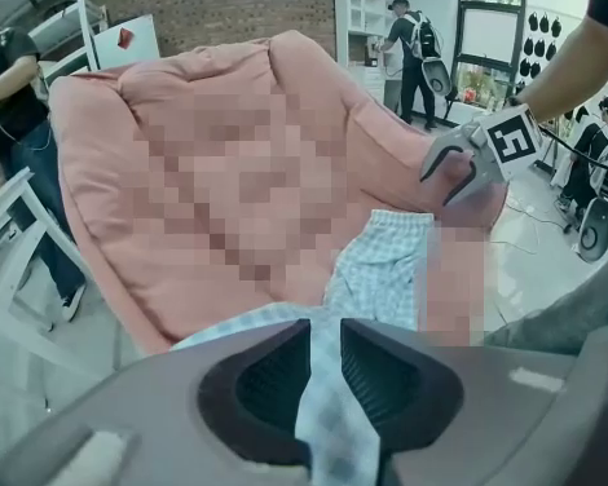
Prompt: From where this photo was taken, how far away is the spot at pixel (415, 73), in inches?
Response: About 68.8 inches

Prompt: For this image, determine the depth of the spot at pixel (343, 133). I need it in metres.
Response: About 0.462 metres

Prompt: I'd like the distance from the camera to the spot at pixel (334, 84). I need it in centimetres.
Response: About 41.0 centimetres

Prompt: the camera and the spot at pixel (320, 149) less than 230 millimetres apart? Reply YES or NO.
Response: NO

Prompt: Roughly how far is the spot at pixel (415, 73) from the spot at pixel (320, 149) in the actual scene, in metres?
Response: About 2.697 metres

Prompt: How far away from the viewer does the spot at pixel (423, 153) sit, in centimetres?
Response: About 36.1 centimetres

